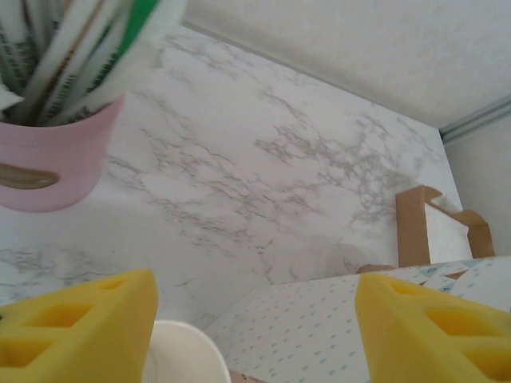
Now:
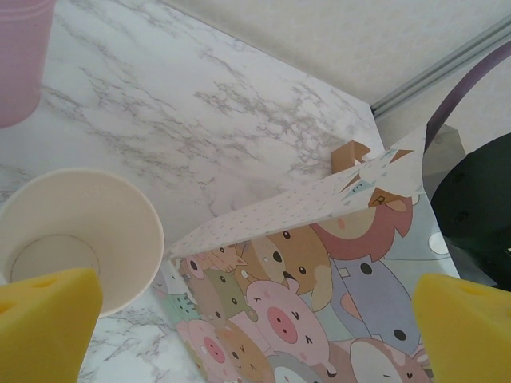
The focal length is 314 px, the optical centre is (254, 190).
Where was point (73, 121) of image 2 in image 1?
[132, 191]
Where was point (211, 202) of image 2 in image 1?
[269, 268]
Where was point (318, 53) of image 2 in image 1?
[385, 81]
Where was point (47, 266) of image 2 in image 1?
hidden
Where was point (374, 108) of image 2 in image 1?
[443, 133]
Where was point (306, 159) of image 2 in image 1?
[370, 205]
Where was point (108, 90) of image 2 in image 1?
[167, 151]
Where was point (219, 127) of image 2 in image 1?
[278, 179]
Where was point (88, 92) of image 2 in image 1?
[147, 155]
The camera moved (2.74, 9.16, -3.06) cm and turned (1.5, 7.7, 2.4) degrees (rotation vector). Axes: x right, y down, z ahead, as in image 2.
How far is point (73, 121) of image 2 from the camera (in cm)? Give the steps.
Match in image 1: (132, 191)
Lens distortion: small
With the camera's turn undone = (132, 191) rotated by (-1.5, -7.7, -2.4) degrees = (81, 206)
Disparity in y = 206 − 121 = 85 px
Pixels from centre = 206 − 190 = 16 px
Depth = (focal length × move down − pixels from centre × move ahead) / disparity = (314 × 9.16 − 16 × (-3.06)) / 85 = (2876.24 − (-48.96)) / 85 = 2925.2 / 85 = 34.4 cm
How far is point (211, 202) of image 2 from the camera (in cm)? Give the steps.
Match in image 1: (269, 268)
Lens distortion: small
With the camera's turn undone = (269, 268) rotated by (-1.5, -7.7, -2.4) degrees = (230, 277)
Disparity in y = 277 − 202 = 75 px
Pixels from centre = 277 − 190 = 87 px
Depth = (focal length × move down − pixels from centre × move ahead) / disparity = (314 × 9.16 − 87 × (-3.06)) / 75 = (2876.24 − (-266.22)) / 75 = 3142.46 / 75 = 41.9 cm
